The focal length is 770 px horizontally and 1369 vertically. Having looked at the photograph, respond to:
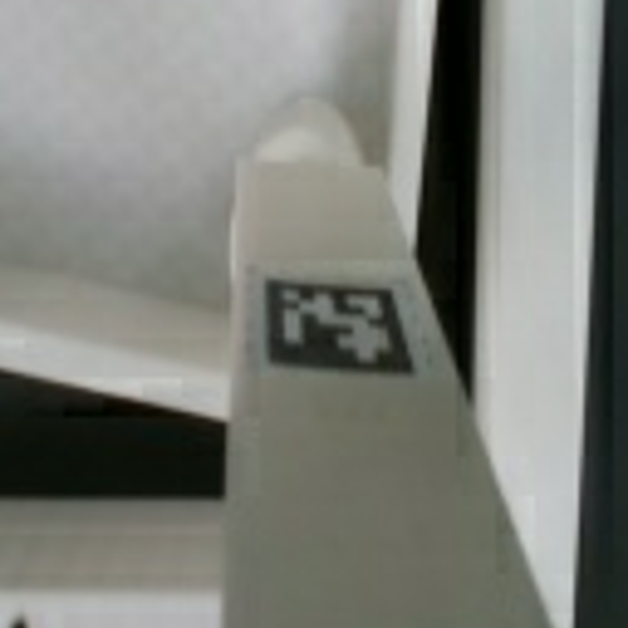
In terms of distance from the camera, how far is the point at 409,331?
0.113 meters

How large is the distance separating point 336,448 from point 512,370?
10.2cm

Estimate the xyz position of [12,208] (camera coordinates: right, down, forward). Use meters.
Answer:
(-0.081, -0.016, 0.208)

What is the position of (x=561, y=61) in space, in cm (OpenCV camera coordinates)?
(5.4, -3.1, 16.9)

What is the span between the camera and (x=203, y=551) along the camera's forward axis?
0.206 metres

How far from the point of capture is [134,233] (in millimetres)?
208

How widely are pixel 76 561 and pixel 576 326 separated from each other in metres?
0.131

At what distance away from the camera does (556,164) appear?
17.3 centimetres

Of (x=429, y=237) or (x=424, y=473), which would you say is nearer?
(x=424, y=473)

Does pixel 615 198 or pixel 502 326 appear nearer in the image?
pixel 502 326

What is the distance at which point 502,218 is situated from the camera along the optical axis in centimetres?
17.6

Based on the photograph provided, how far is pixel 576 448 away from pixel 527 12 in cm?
5.9

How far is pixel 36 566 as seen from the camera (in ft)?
0.668

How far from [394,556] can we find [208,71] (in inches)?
5.37

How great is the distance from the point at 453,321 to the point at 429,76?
0.128ft

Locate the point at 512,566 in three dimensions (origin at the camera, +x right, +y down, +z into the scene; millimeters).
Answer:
(20, 14, 77)

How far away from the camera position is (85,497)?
0.224 m

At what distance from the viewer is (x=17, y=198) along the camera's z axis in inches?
8.17

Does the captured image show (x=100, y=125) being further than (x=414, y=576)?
Yes

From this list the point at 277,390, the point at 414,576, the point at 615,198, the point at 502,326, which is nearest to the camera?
the point at 414,576

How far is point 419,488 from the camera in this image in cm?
8.5

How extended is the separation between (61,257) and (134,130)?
2.9 centimetres

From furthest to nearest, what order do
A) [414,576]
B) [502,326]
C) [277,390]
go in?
[502,326]
[277,390]
[414,576]
